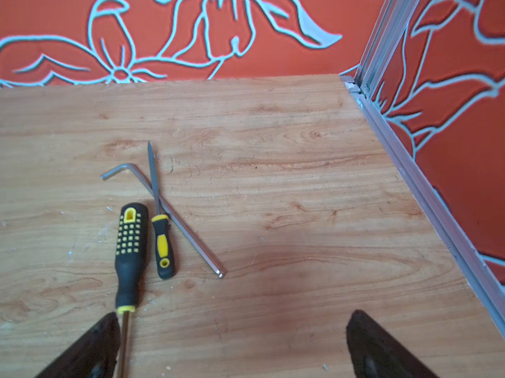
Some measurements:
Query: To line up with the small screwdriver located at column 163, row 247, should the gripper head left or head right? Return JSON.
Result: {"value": "left"}
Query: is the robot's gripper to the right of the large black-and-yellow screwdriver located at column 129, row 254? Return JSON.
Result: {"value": true}
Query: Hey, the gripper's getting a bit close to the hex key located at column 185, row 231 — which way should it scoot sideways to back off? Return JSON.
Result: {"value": "right"}
